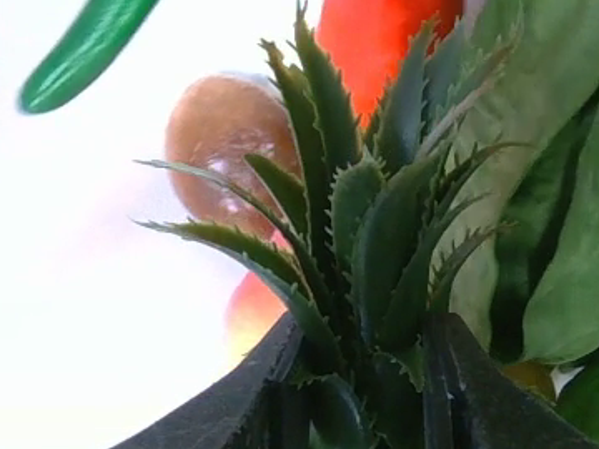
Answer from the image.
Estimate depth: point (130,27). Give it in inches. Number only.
5.5
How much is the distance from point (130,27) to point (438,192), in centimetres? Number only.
6.5
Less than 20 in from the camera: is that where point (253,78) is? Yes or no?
yes
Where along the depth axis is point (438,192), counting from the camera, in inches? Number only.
4.9
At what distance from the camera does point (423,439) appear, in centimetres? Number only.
12.7
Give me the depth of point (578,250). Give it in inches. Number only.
6.2
